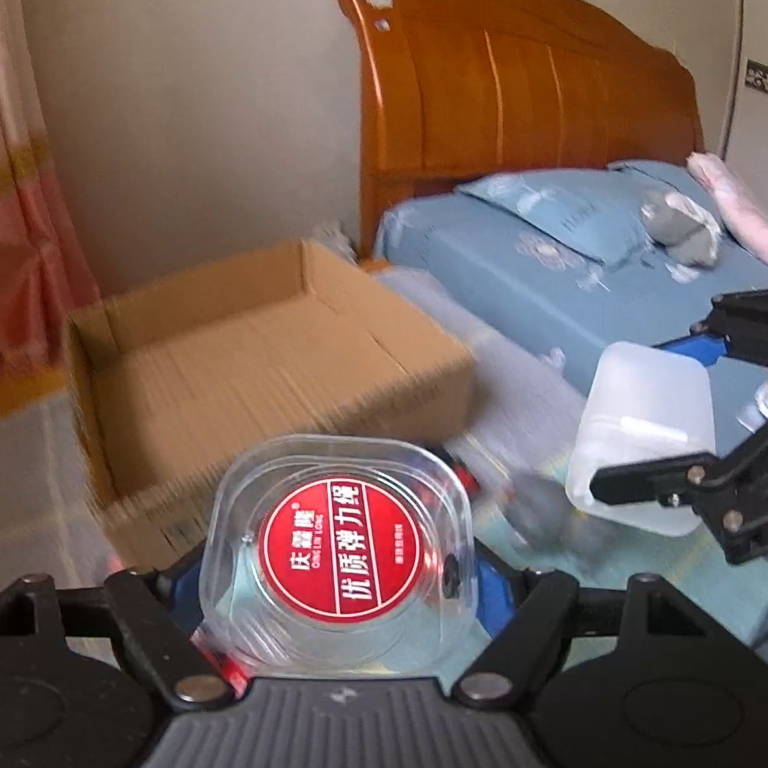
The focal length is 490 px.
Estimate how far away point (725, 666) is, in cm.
5.1
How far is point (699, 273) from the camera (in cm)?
84.9
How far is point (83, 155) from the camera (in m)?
0.79
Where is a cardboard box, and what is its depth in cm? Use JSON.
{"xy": [219, 358], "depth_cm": 41.5}
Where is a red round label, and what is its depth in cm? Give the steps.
Location: (339, 544)
Edge pixels: (260, 550), (421, 550)
Size in the image = 421 - 260 = 161 px
Actual size ≈ 4.1 cm
Depth = focal length · actual size / size in the image = 490 · 4.1 / 161 = 12.5 cm
